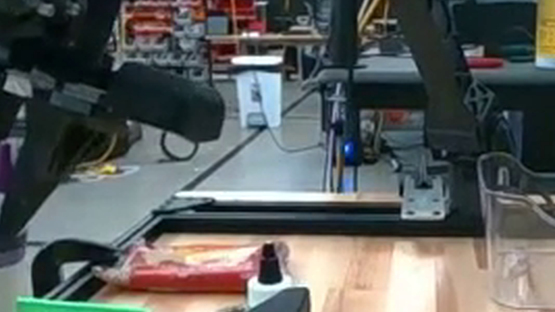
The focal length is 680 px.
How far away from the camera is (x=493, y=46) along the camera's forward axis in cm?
129.1

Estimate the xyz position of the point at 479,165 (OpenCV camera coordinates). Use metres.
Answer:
(0.206, 0.009, 0.666)

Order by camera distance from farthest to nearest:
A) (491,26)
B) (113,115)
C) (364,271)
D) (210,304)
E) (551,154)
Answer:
1. (491,26)
2. (551,154)
3. (364,271)
4. (210,304)
5. (113,115)

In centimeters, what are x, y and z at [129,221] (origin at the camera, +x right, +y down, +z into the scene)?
(-73.6, 34.0, 358.9)

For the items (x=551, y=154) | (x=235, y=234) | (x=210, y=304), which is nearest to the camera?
(x=210, y=304)

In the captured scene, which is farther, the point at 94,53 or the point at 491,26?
the point at 491,26

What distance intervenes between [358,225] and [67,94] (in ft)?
1.580

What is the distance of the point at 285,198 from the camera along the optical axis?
86.5 centimetres

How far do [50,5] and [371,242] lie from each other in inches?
19.35

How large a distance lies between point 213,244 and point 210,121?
1.299ft

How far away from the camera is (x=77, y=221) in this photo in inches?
143.40

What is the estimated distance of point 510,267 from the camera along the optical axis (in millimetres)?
552

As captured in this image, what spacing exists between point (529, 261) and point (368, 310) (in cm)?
14.4

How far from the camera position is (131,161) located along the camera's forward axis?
4808 millimetres

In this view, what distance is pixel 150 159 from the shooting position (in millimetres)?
4838

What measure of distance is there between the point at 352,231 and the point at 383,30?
0.631 m

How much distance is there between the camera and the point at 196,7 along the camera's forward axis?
496.1 cm

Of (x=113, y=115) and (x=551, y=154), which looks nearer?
(x=113, y=115)

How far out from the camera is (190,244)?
73.2 centimetres

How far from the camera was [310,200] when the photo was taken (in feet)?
2.782

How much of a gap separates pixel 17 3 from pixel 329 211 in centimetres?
56.2

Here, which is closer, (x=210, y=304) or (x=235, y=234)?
(x=210, y=304)

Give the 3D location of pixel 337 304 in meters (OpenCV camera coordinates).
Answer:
(0.055, 0.133, 0.595)
